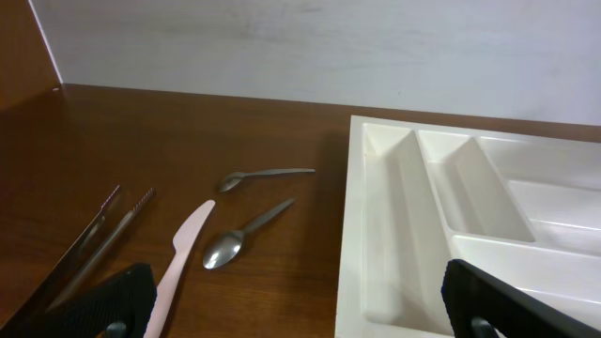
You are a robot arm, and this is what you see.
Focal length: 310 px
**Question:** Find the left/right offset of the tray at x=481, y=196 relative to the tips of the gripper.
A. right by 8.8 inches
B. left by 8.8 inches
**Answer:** A

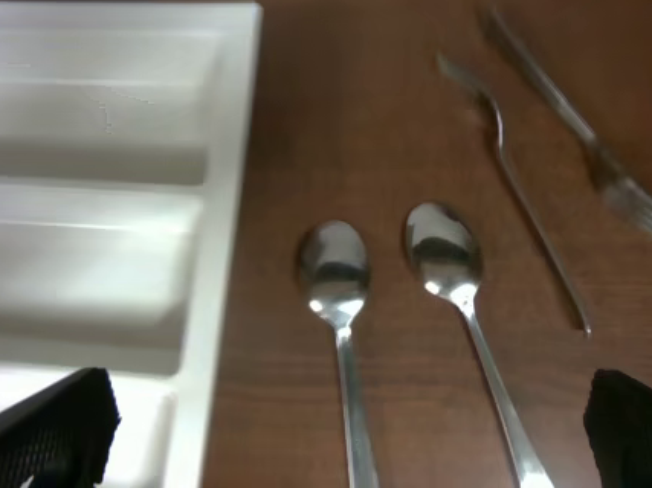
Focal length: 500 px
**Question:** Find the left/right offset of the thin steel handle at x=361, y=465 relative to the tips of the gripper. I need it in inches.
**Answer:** right by 0.3 inches

